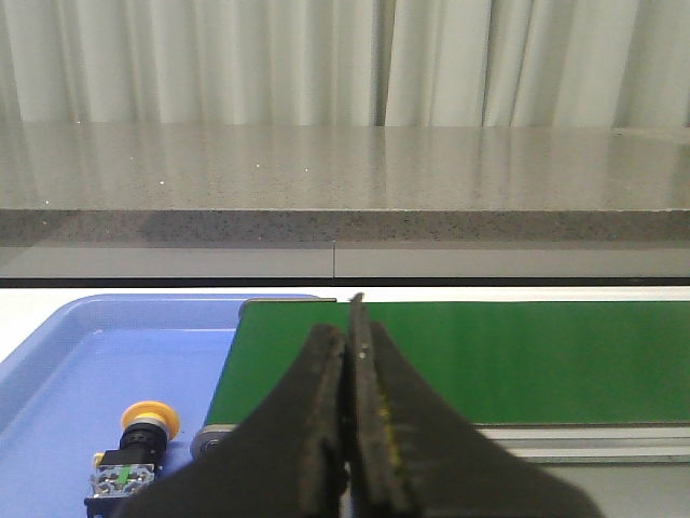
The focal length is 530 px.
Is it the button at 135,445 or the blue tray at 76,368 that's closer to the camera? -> the button
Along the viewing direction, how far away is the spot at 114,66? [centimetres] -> ~111.3 centimetres
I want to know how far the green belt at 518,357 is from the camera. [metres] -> ~0.370 metres
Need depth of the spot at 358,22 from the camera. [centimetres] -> ~110.8 centimetres
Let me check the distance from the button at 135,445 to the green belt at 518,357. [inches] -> ~10.2 inches
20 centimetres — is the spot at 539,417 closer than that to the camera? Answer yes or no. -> no
